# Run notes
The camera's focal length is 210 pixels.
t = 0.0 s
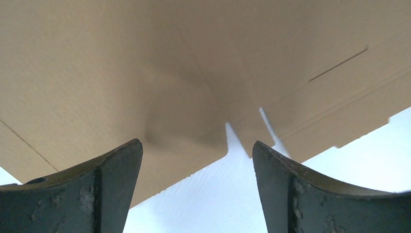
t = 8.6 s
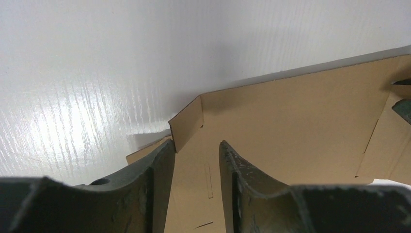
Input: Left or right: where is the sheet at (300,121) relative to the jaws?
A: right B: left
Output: A
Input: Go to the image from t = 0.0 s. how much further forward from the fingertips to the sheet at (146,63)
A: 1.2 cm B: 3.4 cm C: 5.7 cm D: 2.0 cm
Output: B
